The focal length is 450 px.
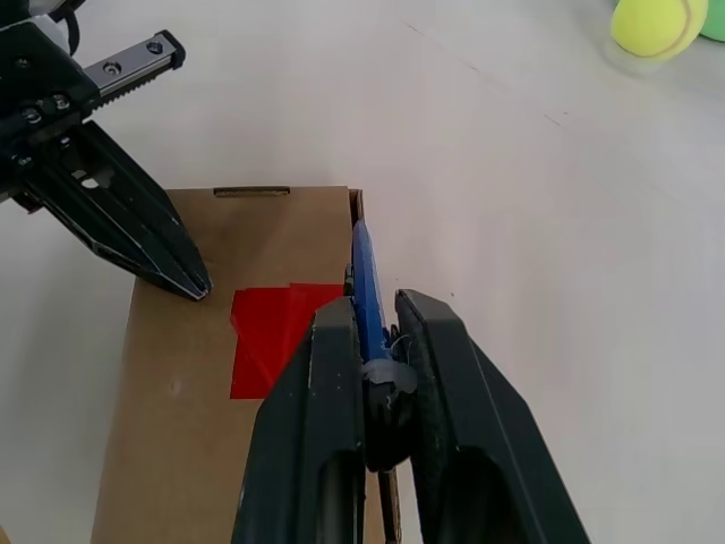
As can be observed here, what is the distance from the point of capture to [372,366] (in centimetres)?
7.4

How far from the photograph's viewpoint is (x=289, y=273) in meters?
0.18

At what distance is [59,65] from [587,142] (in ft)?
1.04

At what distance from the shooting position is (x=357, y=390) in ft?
0.21

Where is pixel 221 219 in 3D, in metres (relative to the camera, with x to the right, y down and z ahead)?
(-0.058, -0.022, 0.193)

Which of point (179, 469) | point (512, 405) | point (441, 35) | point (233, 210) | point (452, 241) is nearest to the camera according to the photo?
point (512, 405)

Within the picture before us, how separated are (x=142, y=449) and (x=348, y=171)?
7.87 inches

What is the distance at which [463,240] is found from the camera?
10.55 inches

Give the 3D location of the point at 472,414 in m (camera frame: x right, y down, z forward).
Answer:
(0.016, 0.020, 0.061)

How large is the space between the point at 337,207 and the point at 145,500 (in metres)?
0.13

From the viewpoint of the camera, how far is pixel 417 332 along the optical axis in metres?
0.08

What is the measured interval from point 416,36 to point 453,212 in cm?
18.0

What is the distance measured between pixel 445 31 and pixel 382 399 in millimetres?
384

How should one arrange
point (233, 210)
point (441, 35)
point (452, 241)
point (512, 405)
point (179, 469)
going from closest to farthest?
point (512, 405) → point (179, 469) → point (233, 210) → point (452, 241) → point (441, 35)

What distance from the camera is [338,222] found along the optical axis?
0.646 ft

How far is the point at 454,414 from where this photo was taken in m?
0.06

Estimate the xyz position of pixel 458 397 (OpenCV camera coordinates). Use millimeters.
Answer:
(14, 18, 63)

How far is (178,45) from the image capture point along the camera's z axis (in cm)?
19.0

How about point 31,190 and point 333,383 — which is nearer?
point 333,383

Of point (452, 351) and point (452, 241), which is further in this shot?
point (452, 241)

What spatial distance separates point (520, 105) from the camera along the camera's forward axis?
0.33m

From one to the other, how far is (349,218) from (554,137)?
0.667 ft

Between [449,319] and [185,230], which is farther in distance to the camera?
[185,230]
